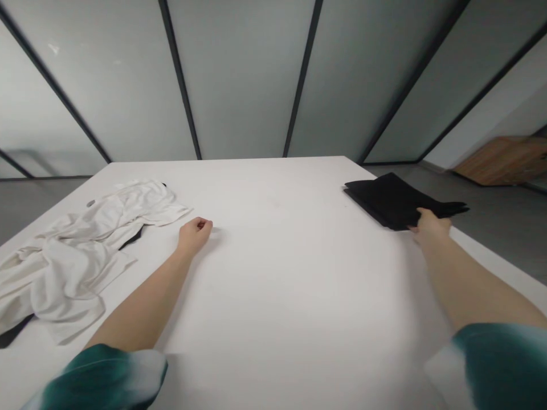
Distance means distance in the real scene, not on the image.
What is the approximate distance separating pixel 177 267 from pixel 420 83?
104.93 inches

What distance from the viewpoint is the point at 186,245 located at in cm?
36.0

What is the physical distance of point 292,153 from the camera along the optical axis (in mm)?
2147

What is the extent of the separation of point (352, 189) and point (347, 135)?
5.459ft

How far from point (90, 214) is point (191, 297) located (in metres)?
0.40

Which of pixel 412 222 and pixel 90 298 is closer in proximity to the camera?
pixel 90 298

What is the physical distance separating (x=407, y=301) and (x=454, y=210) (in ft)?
1.17

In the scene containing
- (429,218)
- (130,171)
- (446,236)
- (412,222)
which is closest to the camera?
(446,236)

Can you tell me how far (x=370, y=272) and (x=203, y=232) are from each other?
0.39m

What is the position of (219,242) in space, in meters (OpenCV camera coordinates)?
(-0.143, 0.129, 0.439)

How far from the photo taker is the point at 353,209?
24.51 inches

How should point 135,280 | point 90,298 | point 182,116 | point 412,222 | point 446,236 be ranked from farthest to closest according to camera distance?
point 182,116 > point 412,222 > point 446,236 > point 135,280 > point 90,298

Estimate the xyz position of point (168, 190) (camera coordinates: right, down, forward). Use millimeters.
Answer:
(-379, -67, 579)

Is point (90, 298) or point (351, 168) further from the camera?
point (351, 168)

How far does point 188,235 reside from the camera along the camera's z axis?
1.233 feet

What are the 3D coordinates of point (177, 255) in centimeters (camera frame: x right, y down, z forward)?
(-20.1, 14.0, 33.8)

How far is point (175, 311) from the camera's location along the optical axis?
0.29 metres

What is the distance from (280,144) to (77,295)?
2184mm

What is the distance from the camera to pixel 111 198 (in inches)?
18.09

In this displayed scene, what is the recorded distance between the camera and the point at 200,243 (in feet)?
1.24

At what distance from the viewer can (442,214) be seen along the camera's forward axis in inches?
22.09

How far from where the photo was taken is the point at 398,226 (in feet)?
1.90

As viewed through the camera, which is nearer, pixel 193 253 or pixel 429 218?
pixel 193 253
